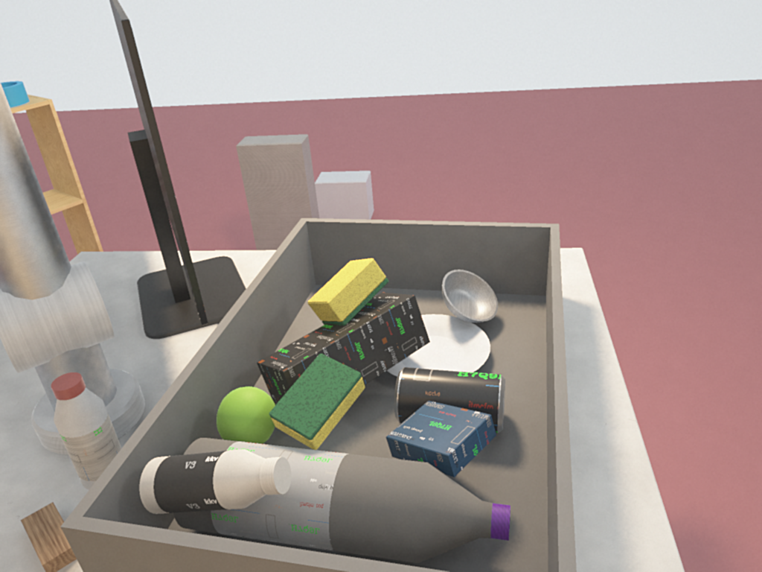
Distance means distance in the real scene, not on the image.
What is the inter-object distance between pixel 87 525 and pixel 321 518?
0.626ft

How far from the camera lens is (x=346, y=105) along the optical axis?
476.9 centimetres

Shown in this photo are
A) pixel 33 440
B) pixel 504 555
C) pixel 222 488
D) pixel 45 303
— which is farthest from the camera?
pixel 33 440

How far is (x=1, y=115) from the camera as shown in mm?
633

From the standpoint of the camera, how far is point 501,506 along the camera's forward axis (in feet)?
1.832

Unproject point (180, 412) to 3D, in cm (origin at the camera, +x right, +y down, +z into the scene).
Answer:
(-20.9, 13.2, 64.9)

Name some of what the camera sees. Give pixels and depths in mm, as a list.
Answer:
- sponge (348, 292): 768 mm

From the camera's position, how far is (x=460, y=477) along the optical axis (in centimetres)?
66.4

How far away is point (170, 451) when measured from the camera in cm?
63.4

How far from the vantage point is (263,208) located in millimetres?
2155

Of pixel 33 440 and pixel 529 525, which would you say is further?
pixel 33 440

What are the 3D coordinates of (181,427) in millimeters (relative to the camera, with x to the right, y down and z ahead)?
(-209, 149, 651)

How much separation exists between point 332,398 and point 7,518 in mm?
381

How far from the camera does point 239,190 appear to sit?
335.5 centimetres

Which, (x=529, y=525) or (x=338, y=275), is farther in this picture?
(x=338, y=275)

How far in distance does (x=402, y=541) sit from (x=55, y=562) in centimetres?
34.3

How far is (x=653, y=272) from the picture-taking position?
2.287 m

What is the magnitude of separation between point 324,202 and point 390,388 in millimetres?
2113
